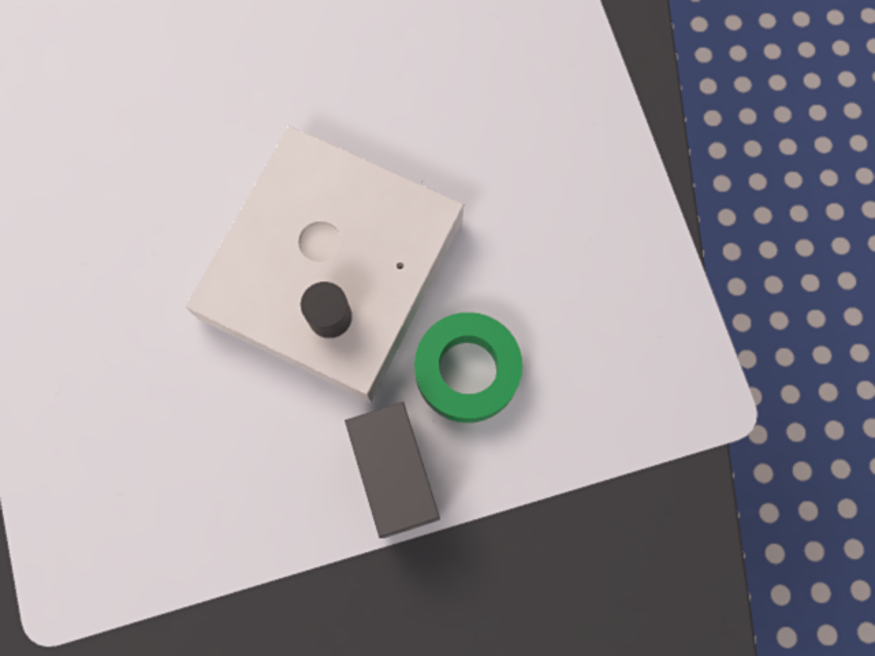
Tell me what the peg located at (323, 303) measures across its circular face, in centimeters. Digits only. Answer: 2.4
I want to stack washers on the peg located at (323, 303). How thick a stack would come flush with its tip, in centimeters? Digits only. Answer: 2.6
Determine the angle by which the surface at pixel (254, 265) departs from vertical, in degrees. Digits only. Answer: 90
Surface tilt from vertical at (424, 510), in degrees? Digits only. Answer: 90
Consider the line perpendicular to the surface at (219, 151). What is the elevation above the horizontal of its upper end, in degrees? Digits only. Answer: 90
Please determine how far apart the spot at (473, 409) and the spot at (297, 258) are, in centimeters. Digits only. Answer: 12.5
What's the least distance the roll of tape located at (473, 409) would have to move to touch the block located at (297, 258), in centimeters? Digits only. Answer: 1.1
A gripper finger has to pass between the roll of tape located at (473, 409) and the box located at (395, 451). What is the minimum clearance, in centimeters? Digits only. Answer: 1.2
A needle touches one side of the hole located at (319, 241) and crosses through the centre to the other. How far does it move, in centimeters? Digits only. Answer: 2.3
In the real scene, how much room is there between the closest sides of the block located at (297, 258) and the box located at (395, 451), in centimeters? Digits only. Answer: 1.2
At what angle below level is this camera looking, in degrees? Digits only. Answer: 76
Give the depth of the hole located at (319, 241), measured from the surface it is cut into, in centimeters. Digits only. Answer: 0.5
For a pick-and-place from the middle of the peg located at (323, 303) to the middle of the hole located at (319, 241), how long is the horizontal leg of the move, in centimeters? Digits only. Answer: 4.3
